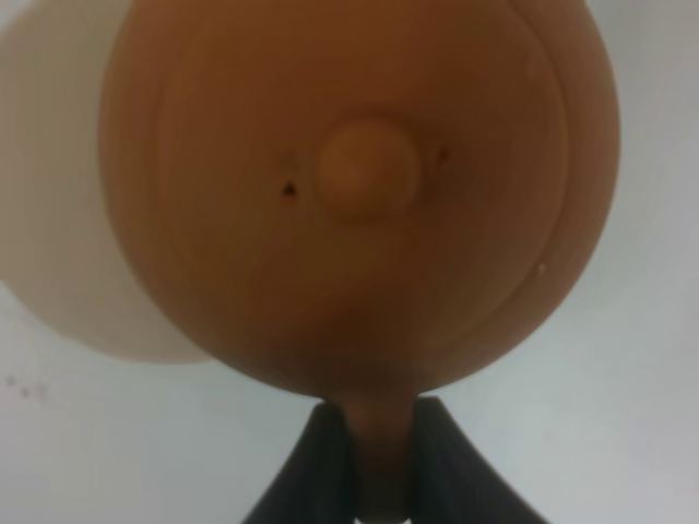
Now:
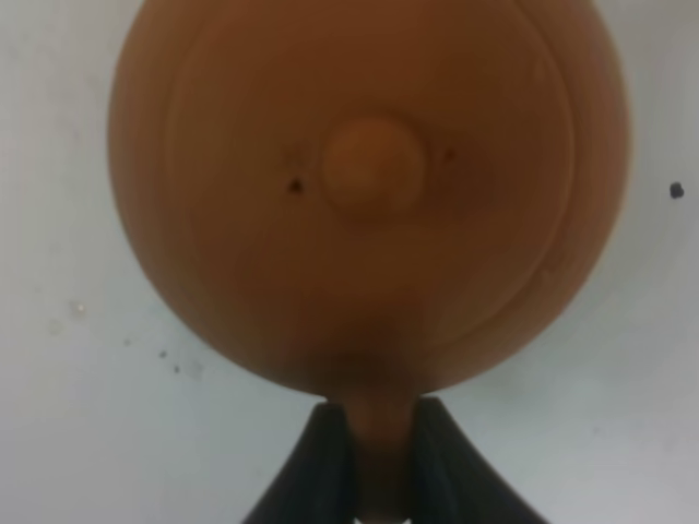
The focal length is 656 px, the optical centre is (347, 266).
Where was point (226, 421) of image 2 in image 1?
[76, 436]
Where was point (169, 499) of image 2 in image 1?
[43, 509]
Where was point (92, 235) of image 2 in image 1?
out of view
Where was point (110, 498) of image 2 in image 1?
out of view
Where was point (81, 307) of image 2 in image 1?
out of view
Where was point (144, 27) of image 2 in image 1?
out of view
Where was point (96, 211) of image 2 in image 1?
out of view
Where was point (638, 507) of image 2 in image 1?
hidden
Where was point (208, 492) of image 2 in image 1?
[74, 498]
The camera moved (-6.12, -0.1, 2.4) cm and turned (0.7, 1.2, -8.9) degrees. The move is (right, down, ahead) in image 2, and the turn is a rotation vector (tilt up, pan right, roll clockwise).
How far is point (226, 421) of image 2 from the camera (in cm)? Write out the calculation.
Same point in image 1: (76, 436)
Lens distortion: small
Without the rotation = (76, 436) rotated by (-0.7, -1.2, 8.9) degrees = (35, 401)
Disparity in x = 35 - 226 = -191 px
Pixels from centre = 35 - 347 = -312 px
Depth = (focal length × move right - pixels from centre × move ahead) / disparity = (656 × (-6.12) - (-312) × 2.4) / (-191) = (-4014.72 - (-748.8)) / (-191) = -3265.92 / (-191) = 17.1 cm
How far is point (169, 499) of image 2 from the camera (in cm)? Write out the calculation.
Same point in image 1: (43, 509)
Lens distortion: small
Without the rotation = (43, 509) rotated by (-0.7, -1.2, 8.9) degrees = (-10, 469)
Disparity in x = -10 - 169 = -179 px
Pixels from centre = -10 - 347 = -357 px
Depth = (focal length × move right - pixels from centre × move ahead) / disparity = (656 × (-6.12) - (-357) × 2.4) / (-179) = (-4014.72 - (-856.8)) / (-179) = -3157.92 / (-179) = 17.6 cm
